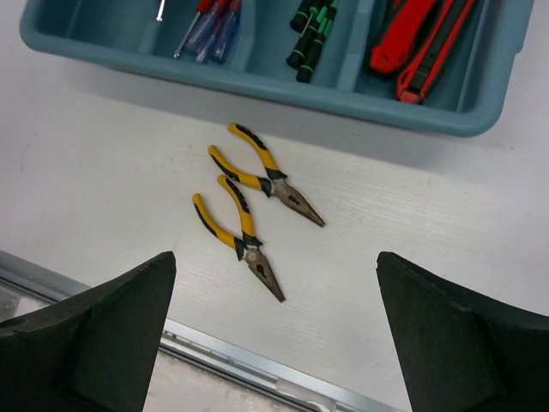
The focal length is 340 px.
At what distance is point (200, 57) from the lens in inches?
16.29

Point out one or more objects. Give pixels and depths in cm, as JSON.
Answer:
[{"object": "pliers", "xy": [238, 236], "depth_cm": 39.6}]

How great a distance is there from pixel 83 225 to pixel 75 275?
0.07 m

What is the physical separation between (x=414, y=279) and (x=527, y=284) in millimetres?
309

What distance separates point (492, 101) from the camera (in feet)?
0.90

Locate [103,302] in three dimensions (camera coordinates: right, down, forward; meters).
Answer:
(-0.047, 0.025, 0.090)

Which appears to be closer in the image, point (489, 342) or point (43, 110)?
point (489, 342)

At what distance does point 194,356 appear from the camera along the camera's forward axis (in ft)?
1.28

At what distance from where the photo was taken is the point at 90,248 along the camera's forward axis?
43.3 cm

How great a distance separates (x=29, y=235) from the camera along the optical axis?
453 mm

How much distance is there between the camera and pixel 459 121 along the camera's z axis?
277 millimetres

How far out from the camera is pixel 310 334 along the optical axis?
1.206 ft

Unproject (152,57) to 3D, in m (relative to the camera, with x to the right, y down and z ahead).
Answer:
(-0.130, -0.156, 0.344)

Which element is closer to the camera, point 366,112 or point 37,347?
point 37,347

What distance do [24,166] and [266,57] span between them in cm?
36.9

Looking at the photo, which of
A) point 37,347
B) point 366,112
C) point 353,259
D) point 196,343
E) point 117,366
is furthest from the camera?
point 196,343

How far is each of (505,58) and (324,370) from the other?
33.9cm

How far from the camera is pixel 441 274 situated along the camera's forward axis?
35.0cm
